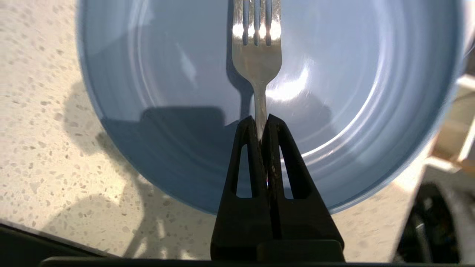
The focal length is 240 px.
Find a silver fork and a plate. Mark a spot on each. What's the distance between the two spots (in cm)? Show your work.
Silver fork: pixel (256, 40), depth ≈ 13.2 cm
Plate: pixel (360, 91), depth ≈ 14.5 cm
Difference in the image plane ≈ 6.9 cm
Depth difference = 14.5 - 13.2 = 1.3 cm
Straight-line distance = √(difference in the image plane² + depth difference²) = √(6.9² + 1.3²) = 7.0 cm
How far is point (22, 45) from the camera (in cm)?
14.6
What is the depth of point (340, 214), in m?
0.15
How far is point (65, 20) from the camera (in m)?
0.14
